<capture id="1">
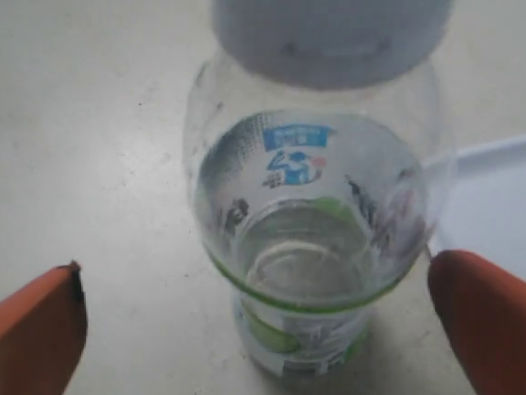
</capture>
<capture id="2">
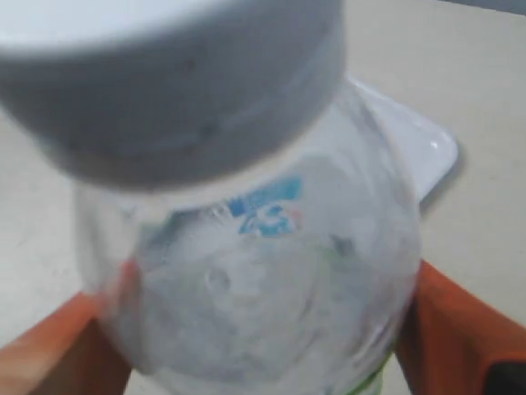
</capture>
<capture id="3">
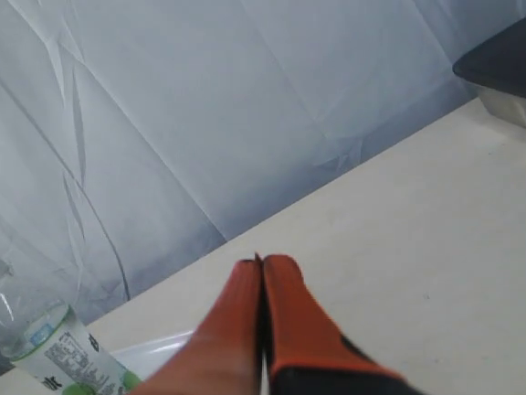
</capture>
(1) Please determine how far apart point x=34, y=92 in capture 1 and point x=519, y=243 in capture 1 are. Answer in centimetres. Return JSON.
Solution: {"estimate_cm": 35.0}
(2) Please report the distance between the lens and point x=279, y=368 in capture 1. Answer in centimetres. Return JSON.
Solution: {"estimate_cm": 21.5}
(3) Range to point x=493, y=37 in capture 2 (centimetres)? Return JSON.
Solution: {"estimate_cm": 47.8}
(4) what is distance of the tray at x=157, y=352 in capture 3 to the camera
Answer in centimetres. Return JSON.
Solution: {"estimate_cm": 56.6}
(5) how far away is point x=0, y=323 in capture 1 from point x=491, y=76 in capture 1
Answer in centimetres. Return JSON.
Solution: {"estimate_cm": 34.5}
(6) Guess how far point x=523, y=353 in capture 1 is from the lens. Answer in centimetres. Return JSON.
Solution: {"estimate_cm": 7.6}
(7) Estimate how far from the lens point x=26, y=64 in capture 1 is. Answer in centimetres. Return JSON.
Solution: {"estimate_cm": 36.2}
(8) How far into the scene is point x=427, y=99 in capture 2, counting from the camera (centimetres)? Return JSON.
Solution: {"estimate_cm": 43.9}
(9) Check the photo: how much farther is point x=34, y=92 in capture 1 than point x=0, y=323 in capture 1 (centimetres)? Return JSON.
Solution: {"estimate_cm": 26.8}
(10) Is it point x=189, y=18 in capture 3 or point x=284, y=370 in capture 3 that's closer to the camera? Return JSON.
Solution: {"estimate": "point x=284, y=370 in capture 3"}
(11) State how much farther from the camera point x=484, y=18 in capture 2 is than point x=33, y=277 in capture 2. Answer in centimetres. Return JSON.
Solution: {"estimate_cm": 12.3}
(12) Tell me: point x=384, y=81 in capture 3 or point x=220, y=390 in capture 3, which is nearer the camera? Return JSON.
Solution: {"estimate": "point x=220, y=390 in capture 3"}
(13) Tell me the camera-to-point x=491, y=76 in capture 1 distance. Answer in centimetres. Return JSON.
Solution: {"estimate_cm": 32.8}
